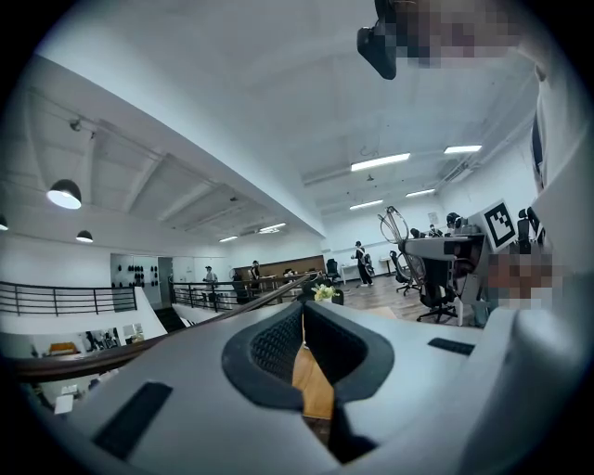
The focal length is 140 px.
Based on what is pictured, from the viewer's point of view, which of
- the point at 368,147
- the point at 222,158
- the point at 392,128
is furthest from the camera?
the point at 368,147

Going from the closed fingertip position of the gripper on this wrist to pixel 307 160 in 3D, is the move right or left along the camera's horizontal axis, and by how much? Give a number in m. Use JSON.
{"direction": "right", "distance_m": 0.234}

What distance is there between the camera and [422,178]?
14.206 ft

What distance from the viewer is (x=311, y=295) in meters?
1.582

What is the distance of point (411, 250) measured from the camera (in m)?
0.191

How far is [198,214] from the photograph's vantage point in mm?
4985

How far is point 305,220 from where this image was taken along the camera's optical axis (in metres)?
3.394

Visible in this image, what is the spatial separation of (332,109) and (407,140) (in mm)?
2283

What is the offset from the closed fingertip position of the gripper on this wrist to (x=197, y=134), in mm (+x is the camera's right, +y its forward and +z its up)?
(-774, 677, 818)

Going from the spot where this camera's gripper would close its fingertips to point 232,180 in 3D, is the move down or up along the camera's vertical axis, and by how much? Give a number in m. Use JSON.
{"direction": "up", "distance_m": 0.622}

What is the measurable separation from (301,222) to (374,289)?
10.783 ft

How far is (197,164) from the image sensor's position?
3.153ft

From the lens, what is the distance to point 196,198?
12.845 feet

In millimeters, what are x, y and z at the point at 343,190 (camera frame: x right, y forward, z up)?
(1713, 4988, 1690)

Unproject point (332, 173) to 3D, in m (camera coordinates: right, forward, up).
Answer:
(0.976, 3.718, 1.748)

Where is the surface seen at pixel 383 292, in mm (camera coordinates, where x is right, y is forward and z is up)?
(2512, 3576, -1688)

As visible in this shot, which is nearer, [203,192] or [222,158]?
[222,158]

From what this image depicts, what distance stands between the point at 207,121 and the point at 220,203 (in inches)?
164.13

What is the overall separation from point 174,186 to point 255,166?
343.4 cm

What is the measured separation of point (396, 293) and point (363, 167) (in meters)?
3.342

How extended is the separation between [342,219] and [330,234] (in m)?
0.884

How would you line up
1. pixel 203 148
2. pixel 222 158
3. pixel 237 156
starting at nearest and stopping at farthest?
pixel 203 148 → pixel 222 158 → pixel 237 156

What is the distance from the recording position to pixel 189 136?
0.722 m

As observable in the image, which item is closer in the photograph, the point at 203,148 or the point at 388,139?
the point at 203,148

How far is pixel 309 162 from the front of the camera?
341.4 cm

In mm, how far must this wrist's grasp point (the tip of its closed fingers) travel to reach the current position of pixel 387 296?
4242

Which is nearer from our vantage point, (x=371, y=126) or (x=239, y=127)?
(x=239, y=127)
